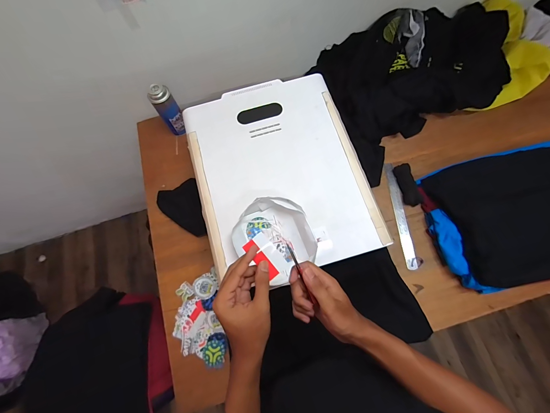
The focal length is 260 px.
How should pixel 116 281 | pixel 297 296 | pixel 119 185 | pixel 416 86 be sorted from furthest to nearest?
pixel 119 185 > pixel 116 281 > pixel 416 86 > pixel 297 296

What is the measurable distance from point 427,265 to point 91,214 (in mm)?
1868

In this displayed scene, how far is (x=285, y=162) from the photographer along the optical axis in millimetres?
649

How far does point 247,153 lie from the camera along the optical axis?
660mm

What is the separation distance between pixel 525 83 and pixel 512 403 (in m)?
1.467

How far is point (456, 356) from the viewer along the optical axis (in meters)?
1.330

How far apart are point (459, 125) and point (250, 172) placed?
72.4 cm

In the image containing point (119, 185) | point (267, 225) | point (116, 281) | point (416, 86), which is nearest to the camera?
point (267, 225)

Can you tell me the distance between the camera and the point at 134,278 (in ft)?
5.141

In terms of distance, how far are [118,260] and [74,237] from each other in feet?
1.175

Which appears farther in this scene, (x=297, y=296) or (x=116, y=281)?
(x=116, y=281)

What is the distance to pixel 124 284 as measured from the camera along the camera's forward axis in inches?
60.32

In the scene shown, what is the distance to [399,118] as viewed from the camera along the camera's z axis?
79.0 cm

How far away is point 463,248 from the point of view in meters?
0.675

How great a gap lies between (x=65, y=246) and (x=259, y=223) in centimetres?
166.5

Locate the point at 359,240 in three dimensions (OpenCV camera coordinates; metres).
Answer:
(0.190, 0.076, 0.583)

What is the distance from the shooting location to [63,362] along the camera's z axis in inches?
32.36

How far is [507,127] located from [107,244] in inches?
79.64

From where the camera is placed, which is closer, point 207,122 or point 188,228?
point 207,122

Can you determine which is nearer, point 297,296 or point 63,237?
point 297,296

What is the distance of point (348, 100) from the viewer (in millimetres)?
792

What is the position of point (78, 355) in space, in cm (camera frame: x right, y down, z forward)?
(-63.7, 48.4, 84.0)

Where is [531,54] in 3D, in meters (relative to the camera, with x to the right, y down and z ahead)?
(0.792, -0.468, 0.797)
